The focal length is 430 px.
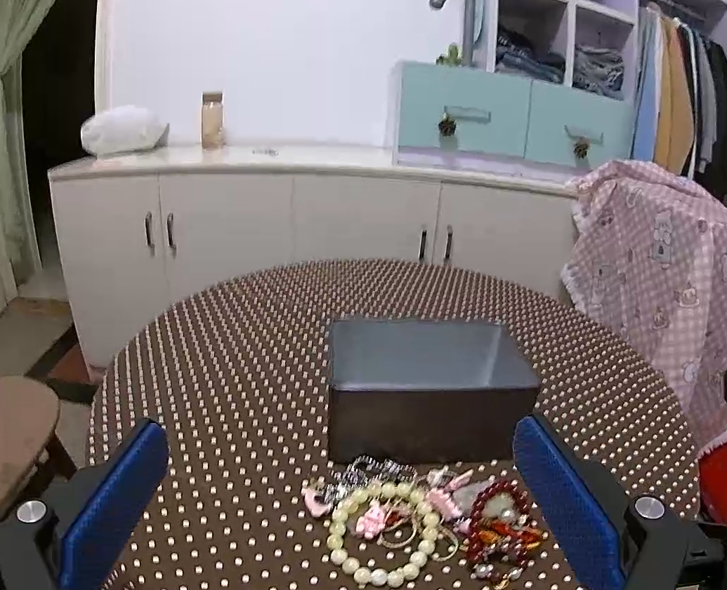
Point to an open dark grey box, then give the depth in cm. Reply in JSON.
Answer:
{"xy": [430, 388], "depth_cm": 25.9}

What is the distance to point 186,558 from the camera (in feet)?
0.648

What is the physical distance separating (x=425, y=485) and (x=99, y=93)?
5.748 ft

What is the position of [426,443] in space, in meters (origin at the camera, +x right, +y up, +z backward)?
(0.043, -0.100, -0.278)

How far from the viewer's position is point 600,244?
105.8cm

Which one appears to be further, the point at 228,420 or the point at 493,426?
the point at 228,420

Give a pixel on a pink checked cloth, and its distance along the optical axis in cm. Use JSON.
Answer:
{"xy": [704, 279], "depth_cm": 67.1}

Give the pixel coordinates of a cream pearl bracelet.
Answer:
(385, 532)

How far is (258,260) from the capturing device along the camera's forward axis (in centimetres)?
114.4

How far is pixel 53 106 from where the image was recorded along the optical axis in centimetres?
166.0

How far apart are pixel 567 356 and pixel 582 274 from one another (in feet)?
2.663

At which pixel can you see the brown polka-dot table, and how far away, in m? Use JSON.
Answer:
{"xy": [234, 370], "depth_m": 0.371}

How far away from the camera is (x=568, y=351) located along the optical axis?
0.433m

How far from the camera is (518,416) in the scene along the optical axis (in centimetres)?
27.5

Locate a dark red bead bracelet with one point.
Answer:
(504,525)

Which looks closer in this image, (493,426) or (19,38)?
(493,426)

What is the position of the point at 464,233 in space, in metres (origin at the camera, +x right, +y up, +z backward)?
(0.268, 0.161, -1.121)

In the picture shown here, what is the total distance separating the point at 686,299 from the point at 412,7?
4.027ft

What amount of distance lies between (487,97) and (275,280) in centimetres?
85.1

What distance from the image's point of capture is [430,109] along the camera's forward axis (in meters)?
1.070

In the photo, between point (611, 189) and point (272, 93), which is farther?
point (272, 93)

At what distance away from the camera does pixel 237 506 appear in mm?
239
